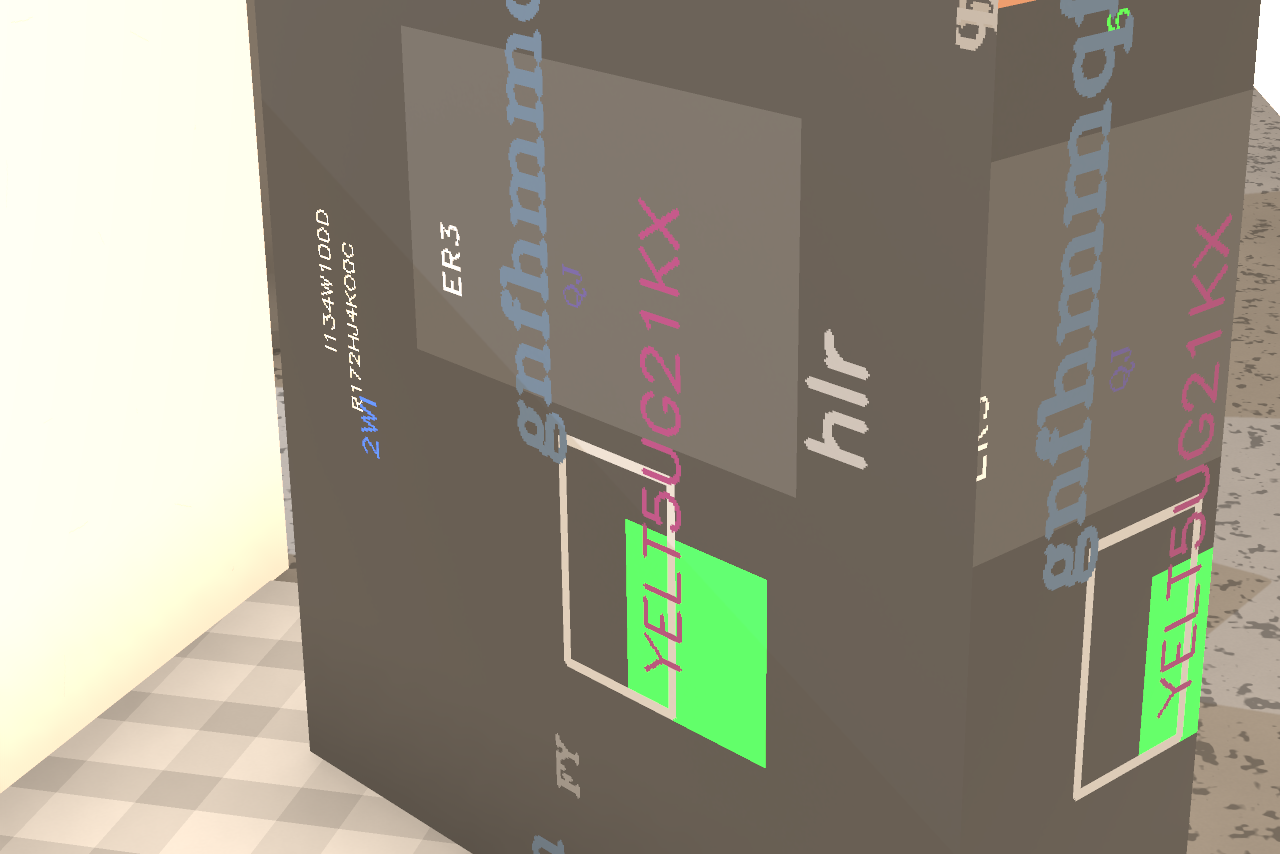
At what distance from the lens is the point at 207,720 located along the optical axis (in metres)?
0.494

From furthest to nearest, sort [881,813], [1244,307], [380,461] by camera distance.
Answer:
[1244,307]
[380,461]
[881,813]

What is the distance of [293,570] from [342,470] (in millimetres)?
133

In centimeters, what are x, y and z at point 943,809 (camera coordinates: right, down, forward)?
(4.5, 5.7, 33.8)

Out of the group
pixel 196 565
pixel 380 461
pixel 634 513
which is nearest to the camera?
pixel 634 513

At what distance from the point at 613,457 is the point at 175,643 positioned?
0.185 m

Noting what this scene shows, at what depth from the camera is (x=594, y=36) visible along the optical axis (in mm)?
352

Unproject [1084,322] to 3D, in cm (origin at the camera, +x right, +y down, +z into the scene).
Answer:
(6.3, -1.5, 32.3)

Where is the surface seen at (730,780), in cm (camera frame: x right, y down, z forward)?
(1.5, 5.8, 37.4)

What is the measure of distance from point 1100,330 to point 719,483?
0.066 m

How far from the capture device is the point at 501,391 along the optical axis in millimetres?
394

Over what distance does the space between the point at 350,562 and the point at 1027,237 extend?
0.184 metres

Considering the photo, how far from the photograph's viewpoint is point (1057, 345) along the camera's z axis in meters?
0.320

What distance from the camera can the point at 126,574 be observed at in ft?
1.640

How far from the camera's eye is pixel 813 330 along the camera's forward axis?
332mm

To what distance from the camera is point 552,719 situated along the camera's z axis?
16.08 inches

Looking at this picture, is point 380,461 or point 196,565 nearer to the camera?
point 380,461

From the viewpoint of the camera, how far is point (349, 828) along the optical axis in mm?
452

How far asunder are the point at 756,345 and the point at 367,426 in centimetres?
11.2

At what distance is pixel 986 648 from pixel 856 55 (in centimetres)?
8.7

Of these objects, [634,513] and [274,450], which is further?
[274,450]

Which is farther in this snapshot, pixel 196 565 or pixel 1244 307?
pixel 1244 307

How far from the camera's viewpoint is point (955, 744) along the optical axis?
1.090 feet
